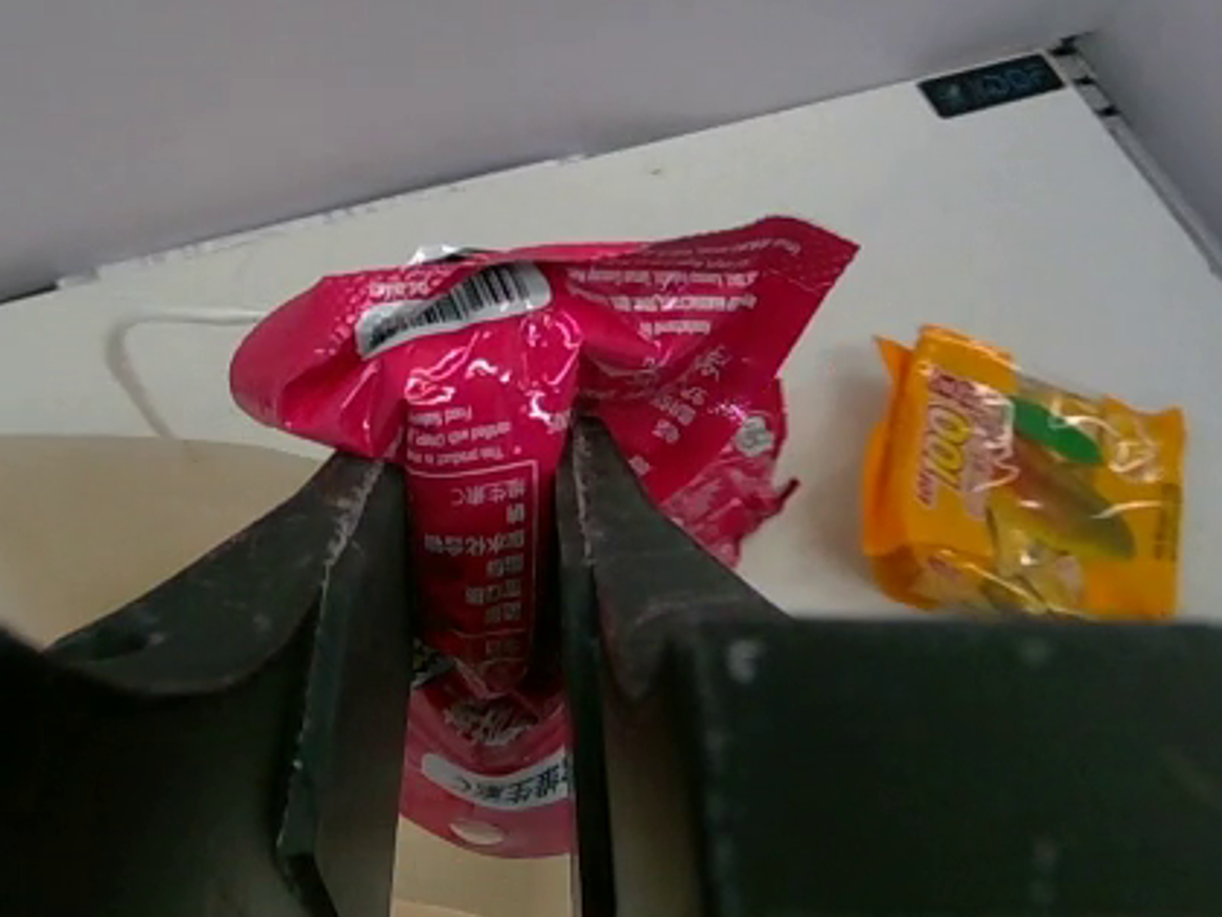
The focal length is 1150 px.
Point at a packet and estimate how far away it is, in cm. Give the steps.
Location: (1016, 490)
Edges: (869, 463), (1179, 481)
Size in pixels = √((1179 − 869)² + (481 − 463)²) = 311 px
Physical size ≈ 15.5 cm
Distance = focal length × physical size / size in pixels = 1150 × 15.5 / 311 = 57.3 cm
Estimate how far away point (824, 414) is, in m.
0.643
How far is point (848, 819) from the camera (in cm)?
3.1
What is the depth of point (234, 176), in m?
0.628
